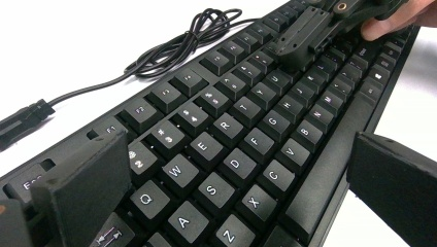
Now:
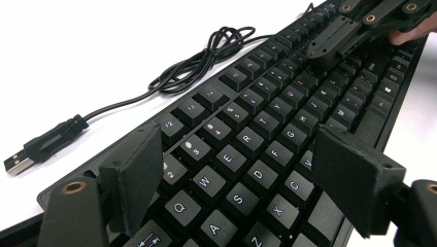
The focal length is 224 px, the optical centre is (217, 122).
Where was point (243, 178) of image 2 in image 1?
[219, 167]
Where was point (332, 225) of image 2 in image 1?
[312, 217]
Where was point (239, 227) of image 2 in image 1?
[211, 220]
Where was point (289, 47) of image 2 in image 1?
[276, 31]
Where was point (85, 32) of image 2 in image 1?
[57, 12]
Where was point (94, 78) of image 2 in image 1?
[65, 61]
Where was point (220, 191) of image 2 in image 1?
[192, 182]
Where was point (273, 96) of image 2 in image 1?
[256, 81]
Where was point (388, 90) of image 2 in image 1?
[378, 76]
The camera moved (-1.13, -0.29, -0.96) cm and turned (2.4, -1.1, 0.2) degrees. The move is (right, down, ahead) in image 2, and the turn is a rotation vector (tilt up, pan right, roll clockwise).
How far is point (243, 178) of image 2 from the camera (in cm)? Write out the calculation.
Same point in image 1: (219, 167)
Lens distortion: small
With the camera's turn undone = (219, 167) rotated by (-2.4, 1.1, -0.2) degrees = (224, 177)
Parallax in x = 224 - 243 = -19 px
Pixels from centre = 224 - 217 = 7 px
Depth = (focal length * move right - pixels from centre * move ahead) / parallax = (224 * (-1.13) - 7 * (-0.96)) / (-19) = (-253.12 - (-6.72)) / (-19) = -246.4 / (-19) = 13.0 cm
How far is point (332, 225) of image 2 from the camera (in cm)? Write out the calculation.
Same point in image 1: (312, 217)
Lens distortion: small
With the camera's turn undone = (312, 217) rotated by (-2.4, 1.1, -0.2) degrees = (319, 229)
Parallax in x = 319 - 332 = -13 px
Pixels from centre = 319 - 217 = 102 px
Depth = (focal length * move right - pixels from centre * move ahead) / parallax = (224 * (-1.13) - 102 * (-0.96)) / (-13) = (-253.12 - (-97.92)) / (-13) = -155.2 / (-13) = 11.9 cm
